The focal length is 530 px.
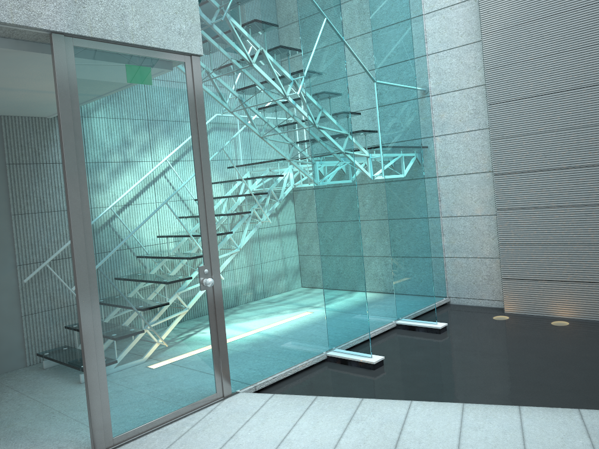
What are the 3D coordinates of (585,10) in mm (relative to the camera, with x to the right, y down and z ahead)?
(2231, -1666, 4044)

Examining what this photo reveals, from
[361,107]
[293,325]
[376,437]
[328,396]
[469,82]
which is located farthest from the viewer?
[469,82]

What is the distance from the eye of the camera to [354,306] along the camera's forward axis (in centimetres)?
371

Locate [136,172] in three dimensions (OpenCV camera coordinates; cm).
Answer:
(-86, -28, 279)

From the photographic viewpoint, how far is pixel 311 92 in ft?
12.3

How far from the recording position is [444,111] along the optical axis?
5104mm

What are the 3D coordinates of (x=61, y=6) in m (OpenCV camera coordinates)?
(-1.14, -1.04, 2.48)

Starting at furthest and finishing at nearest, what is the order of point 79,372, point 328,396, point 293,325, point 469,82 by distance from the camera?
1. point 469,82
2. point 79,372
3. point 293,325
4. point 328,396

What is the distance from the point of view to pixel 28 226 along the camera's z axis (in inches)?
167

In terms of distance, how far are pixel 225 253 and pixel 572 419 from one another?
2.01 metres

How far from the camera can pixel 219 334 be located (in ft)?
10.4

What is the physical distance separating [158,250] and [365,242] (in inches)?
75.9

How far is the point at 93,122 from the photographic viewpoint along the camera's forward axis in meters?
2.61

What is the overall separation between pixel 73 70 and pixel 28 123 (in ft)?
6.68

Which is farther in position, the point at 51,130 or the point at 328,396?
the point at 51,130

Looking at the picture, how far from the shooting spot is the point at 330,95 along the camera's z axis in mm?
3651

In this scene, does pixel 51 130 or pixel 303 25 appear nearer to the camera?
pixel 303 25

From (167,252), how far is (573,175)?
10.7ft

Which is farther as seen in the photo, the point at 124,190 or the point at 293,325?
the point at 293,325

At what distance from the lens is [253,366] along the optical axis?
3363 mm

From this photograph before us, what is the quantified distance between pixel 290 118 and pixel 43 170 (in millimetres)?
2183

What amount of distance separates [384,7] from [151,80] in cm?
237

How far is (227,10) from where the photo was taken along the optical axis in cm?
327
